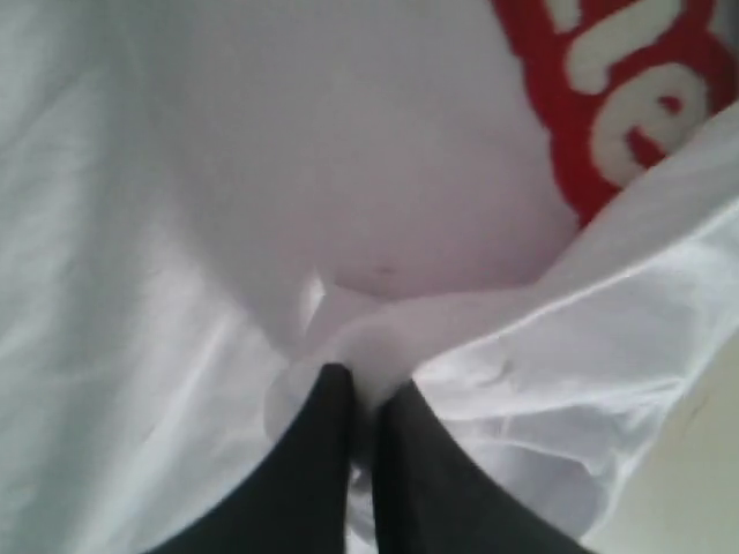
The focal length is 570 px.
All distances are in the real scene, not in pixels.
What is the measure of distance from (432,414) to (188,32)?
102 mm

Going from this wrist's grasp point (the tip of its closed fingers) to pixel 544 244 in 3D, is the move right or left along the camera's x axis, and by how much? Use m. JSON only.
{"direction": "right", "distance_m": 0.059}

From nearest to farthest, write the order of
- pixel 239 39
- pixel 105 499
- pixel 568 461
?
pixel 239 39 → pixel 105 499 → pixel 568 461

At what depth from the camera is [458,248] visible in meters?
0.178

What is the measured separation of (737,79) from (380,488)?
0.577 feet

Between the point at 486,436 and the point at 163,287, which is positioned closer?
the point at 163,287

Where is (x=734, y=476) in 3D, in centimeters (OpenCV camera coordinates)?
(18.2, 11.1, 28.4)

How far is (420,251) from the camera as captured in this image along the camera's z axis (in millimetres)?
174

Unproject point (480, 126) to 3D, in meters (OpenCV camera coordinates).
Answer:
(0.033, -0.037, 0.165)

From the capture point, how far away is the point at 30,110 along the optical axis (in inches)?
5.13

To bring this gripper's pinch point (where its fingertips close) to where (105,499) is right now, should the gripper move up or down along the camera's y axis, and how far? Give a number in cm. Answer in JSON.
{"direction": "down", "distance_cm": 4.3}

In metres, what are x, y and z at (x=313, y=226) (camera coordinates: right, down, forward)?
(-0.015, -0.007, 0.161)

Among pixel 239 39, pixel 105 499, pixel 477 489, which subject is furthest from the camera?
pixel 105 499

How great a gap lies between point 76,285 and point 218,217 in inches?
1.56

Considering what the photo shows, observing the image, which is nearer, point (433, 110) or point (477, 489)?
point (477, 489)

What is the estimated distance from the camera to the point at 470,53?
0.515 feet

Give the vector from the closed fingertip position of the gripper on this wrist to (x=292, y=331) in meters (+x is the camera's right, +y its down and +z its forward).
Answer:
(-0.022, -0.008, 0.052)

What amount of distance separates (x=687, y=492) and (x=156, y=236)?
272 mm

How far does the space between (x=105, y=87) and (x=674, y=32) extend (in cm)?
16.0

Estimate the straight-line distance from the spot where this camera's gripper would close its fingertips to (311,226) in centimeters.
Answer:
5.8

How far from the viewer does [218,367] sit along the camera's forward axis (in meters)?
0.169

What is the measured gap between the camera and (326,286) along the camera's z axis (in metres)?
0.170

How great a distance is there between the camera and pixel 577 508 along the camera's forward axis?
233 millimetres

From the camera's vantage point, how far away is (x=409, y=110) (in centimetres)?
15.7

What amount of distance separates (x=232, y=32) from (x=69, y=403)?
109 millimetres

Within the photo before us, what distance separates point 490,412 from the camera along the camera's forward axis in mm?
197

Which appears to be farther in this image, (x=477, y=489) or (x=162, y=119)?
(x=162, y=119)
